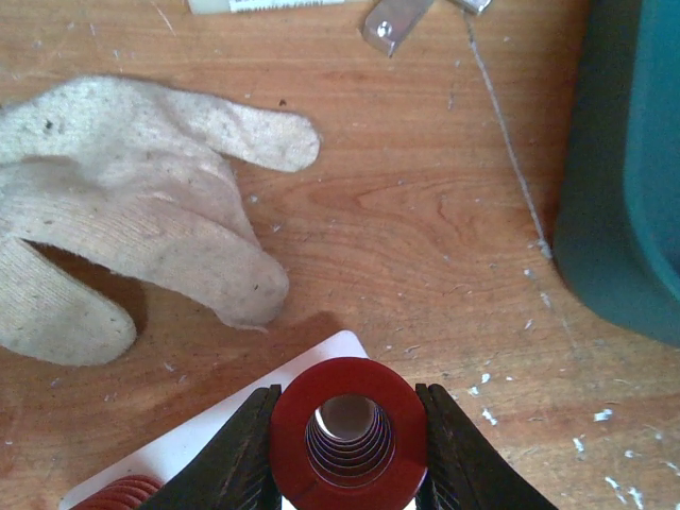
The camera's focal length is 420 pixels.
- i need the depth for point [288, 22]
[m]
- 0.216 metres.
- I'd like the distance from the camera to point [630, 90]. [m]
- 0.149 metres.
- From the camera, how far is point [199, 80]? [m]
- 0.203 metres.
- Do you think point [547, 437] or point [508, 171] is closer to the camera?
- Point [547, 437].
- Distance of point [457, 418] from camera < 0.15 metres? Yes or no?
- Yes.
